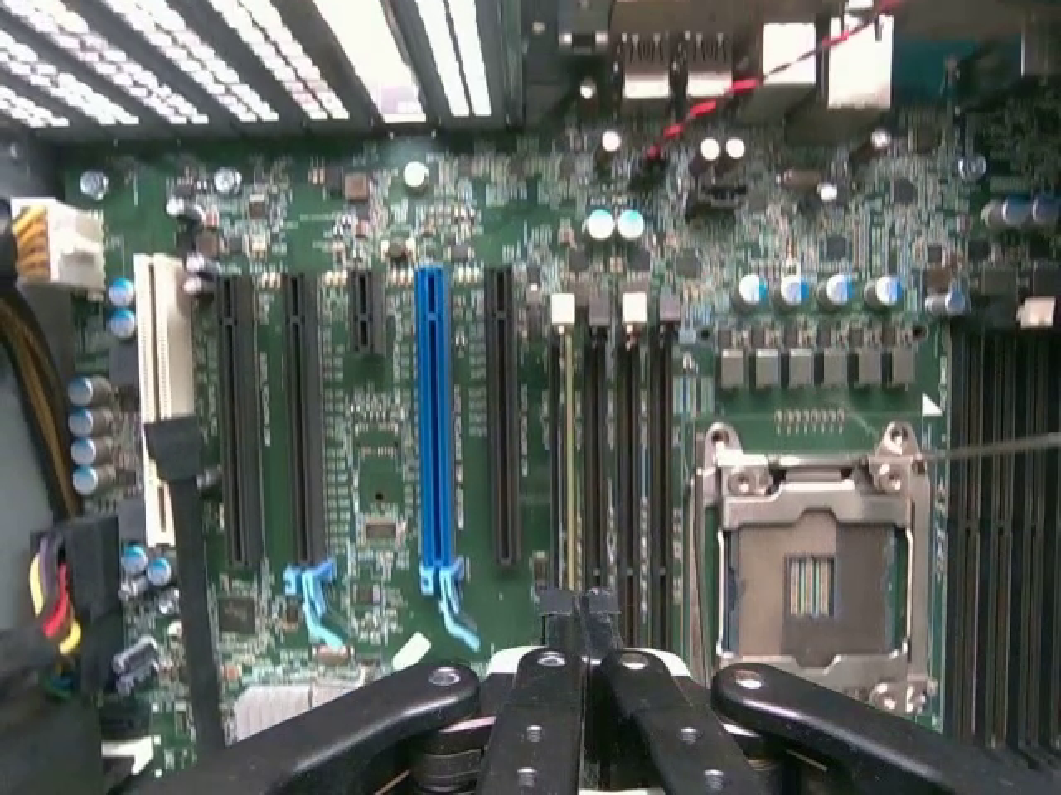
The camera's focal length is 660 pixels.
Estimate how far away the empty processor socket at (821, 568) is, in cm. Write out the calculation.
Actual size ≈ 6.7 cm
Edges: (718, 570), (929, 566)
Size in pixels = √((929 − 718)² + (570 − 566)²) = 211 px
Depth = focal length × actual size ÷ size in pixels = 660 × 6.7 ÷ 211 = 21.0 cm
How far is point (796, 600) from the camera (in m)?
0.20
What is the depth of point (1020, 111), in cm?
19.9
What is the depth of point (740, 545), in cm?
20.3
